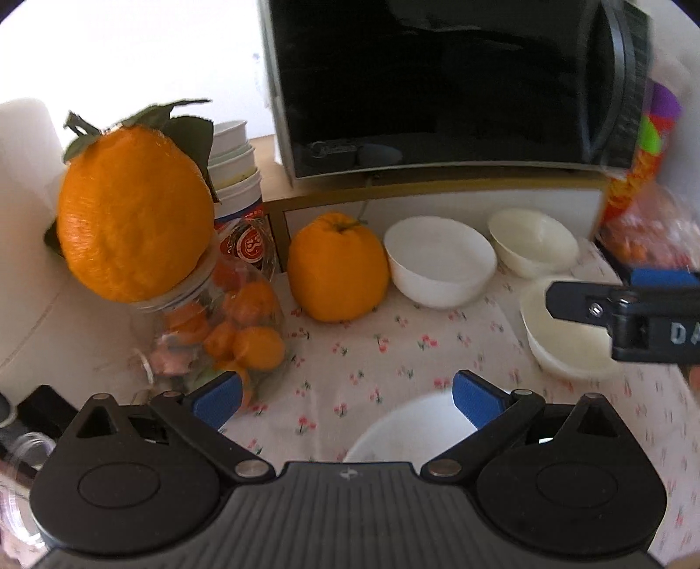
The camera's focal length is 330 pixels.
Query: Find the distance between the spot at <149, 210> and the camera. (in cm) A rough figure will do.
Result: Approximately 13 cm.
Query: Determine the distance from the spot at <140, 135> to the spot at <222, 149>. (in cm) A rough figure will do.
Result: The distance is about 12 cm.
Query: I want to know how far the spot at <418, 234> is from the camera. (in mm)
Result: The depth is 337 mm.
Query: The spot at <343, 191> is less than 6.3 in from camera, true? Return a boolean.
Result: False
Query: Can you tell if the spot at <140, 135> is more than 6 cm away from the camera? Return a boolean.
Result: True
